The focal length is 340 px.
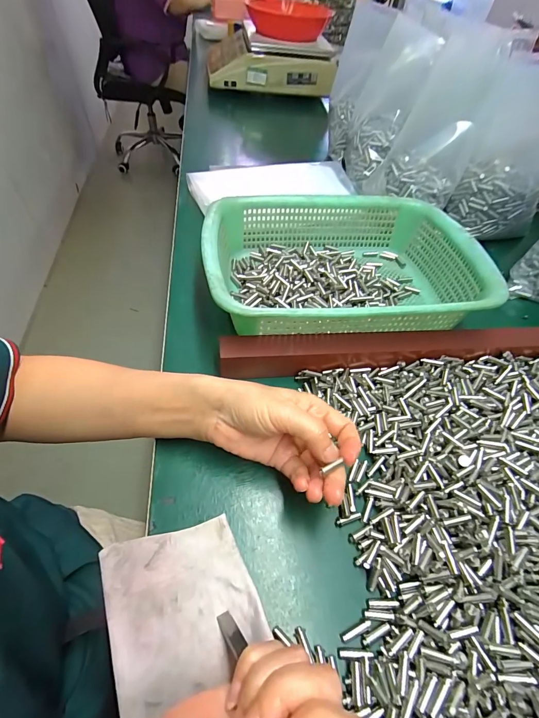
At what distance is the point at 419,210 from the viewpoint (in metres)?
0.44

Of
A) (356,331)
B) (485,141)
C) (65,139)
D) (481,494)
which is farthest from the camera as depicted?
(65,139)

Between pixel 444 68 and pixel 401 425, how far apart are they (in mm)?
444

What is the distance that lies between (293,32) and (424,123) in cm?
62.0

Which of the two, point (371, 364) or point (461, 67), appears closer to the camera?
point (371, 364)

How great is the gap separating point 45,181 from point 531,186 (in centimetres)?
158.8

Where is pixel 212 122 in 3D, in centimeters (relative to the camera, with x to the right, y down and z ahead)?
(-15.1, -62.1, 88.8)

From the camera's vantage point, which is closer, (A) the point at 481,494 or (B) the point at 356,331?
(A) the point at 481,494

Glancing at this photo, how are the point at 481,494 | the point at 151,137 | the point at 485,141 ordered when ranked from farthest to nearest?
the point at 151,137
the point at 485,141
the point at 481,494

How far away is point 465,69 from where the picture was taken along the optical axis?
0.41m

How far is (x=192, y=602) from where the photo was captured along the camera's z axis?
0.22 m

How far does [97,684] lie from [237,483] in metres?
0.19

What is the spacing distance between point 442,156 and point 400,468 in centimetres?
47.4

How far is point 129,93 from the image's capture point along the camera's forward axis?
1870 mm

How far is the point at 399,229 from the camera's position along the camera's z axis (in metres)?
0.47

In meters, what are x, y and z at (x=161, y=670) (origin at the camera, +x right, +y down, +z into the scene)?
(-0.063, 0.183, 0.199)

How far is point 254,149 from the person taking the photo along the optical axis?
3.134 feet

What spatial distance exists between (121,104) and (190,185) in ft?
6.47

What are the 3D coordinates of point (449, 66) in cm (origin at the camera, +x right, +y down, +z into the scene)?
(21.9, -35.7, 41.4)

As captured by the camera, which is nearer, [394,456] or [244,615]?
[244,615]

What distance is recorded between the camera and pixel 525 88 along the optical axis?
1.394ft

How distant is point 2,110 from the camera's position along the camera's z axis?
1161 millimetres

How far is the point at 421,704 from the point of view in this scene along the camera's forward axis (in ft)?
0.62
